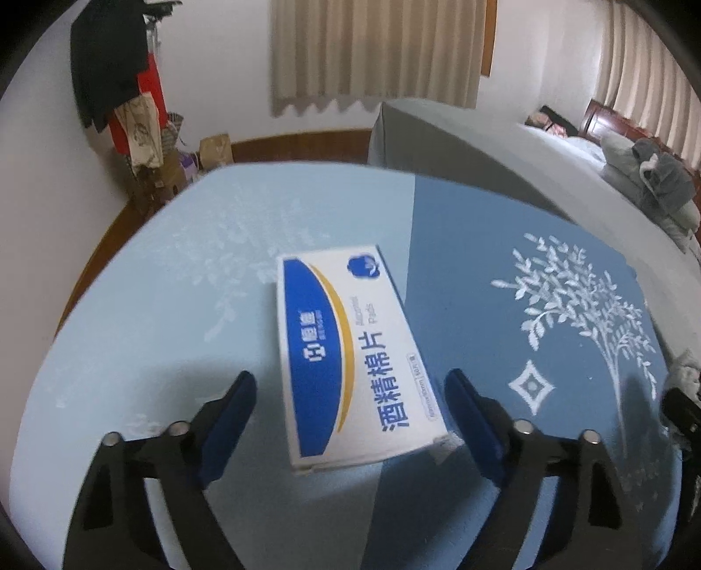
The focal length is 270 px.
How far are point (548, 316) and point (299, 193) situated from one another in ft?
0.79

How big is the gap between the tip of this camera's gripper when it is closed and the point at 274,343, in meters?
0.04

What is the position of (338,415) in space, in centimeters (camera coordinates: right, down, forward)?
(-0.4, 3.9, 8.5)

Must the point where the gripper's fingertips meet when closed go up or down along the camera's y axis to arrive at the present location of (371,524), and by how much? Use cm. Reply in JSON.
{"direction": "down", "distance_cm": 5.8}

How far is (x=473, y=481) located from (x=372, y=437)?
62mm

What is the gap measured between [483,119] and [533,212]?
3.772 ft

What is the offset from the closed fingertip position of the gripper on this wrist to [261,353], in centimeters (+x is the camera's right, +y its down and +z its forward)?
(-4.6, -0.6, 0.3)

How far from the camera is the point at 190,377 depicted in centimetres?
12.1

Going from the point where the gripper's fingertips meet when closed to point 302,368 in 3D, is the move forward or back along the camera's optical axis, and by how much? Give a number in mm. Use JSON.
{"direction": "back", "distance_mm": 35}

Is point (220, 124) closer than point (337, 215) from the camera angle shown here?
No

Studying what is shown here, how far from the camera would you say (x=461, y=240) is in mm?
203

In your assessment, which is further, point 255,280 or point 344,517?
point 255,280

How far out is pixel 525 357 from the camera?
0.439ft

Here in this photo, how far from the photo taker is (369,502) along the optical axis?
0.290 feet

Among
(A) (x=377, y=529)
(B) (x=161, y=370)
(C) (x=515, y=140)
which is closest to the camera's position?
(A) (x=377, y=529)

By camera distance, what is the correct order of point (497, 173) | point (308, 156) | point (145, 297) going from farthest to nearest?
point (308, 156), point (497, 173), point (145, 297)

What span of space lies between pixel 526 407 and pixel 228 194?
1.017 feet

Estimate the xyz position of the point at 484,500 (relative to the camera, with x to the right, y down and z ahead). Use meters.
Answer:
(0.061, 0.091, 0.085)

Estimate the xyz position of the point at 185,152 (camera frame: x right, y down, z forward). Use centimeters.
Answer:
(-108.7, -96.5, 133.4)

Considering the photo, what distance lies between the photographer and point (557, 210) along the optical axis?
1.525 feet

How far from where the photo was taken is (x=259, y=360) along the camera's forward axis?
0.13 meters

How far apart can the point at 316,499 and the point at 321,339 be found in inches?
2.73

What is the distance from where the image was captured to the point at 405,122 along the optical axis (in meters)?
1.04

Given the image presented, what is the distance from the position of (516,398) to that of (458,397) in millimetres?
57

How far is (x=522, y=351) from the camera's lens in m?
0.14

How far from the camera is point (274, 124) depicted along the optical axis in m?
1.51

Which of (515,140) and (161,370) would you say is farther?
(515,140)
